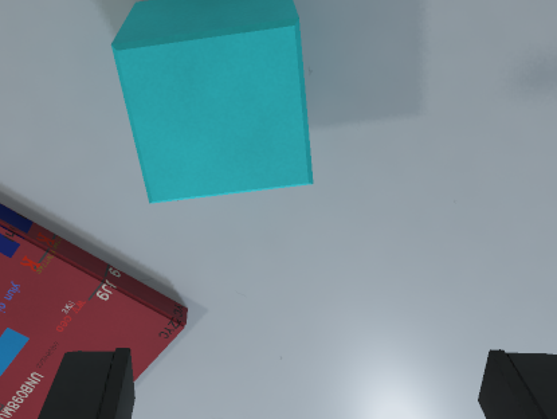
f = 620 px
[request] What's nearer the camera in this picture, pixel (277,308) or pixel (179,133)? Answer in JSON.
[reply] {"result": "pixel (179,133)"}
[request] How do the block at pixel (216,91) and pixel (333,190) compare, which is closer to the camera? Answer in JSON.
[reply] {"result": "block at pixel (216,91)"}
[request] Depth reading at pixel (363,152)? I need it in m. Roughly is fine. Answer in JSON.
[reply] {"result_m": 0.19}
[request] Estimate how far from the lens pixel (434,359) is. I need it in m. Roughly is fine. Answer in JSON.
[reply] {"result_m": 0.24}
